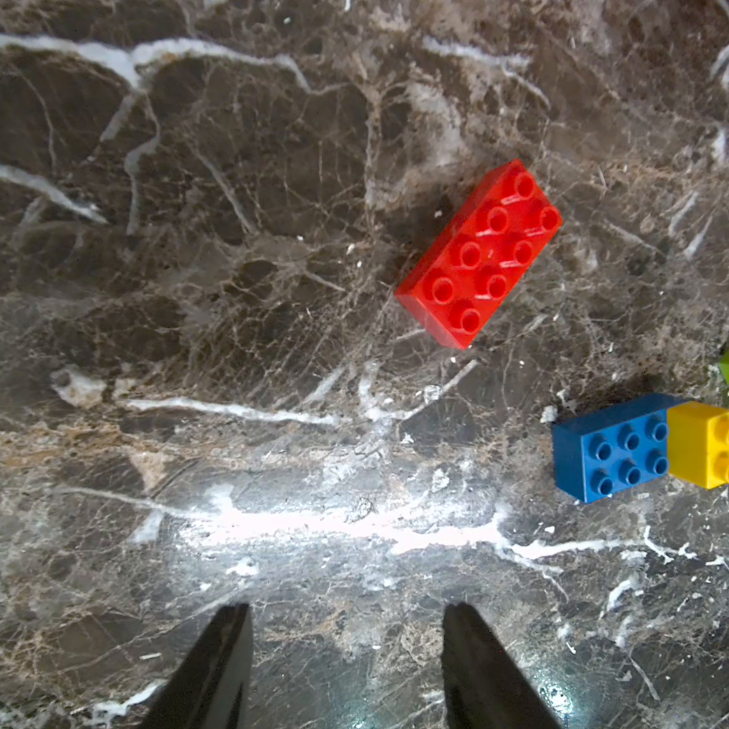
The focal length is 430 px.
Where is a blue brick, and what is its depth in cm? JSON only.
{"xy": [612, 444], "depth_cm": 19.4}
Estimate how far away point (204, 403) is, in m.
0.16
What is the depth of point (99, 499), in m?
0.16
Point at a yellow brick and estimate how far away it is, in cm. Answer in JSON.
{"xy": [705, 431], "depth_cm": 18.7}
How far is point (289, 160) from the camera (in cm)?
15.8
